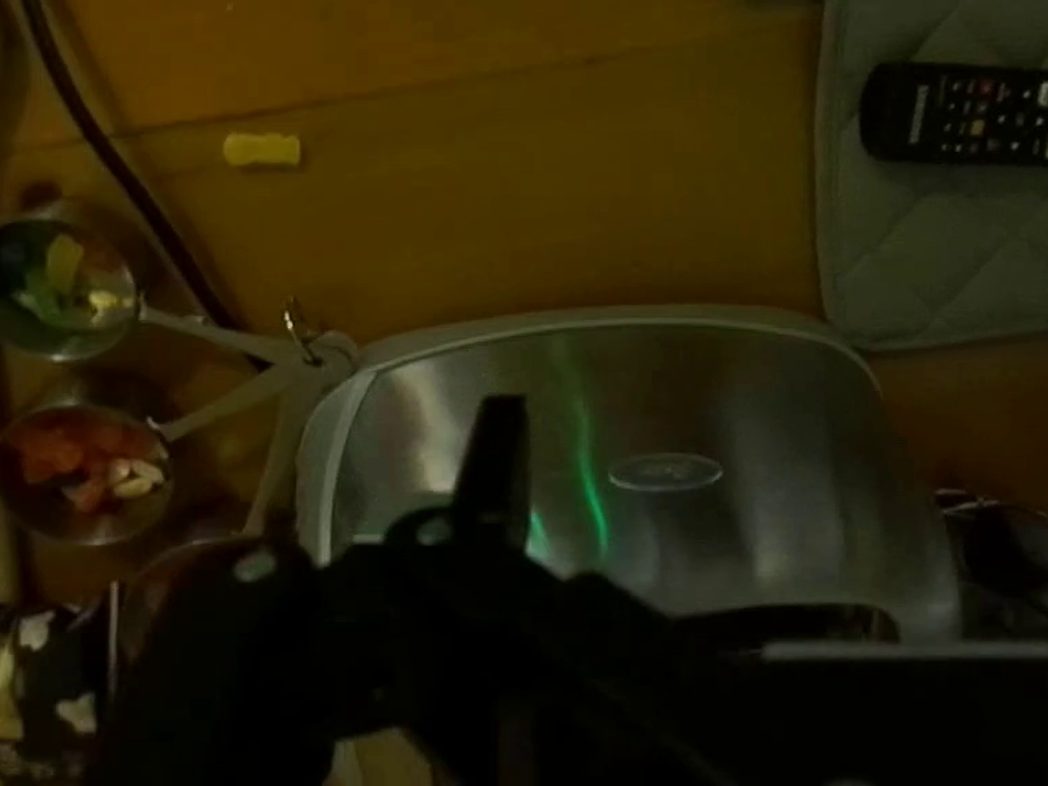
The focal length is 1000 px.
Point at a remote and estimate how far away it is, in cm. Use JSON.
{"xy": [1043, 118], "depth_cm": 45.5}
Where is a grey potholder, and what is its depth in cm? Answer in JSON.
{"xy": [962, 275], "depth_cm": 50.6}
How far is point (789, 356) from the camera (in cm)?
44.4
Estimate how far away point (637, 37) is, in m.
0.431
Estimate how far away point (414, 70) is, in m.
0.417
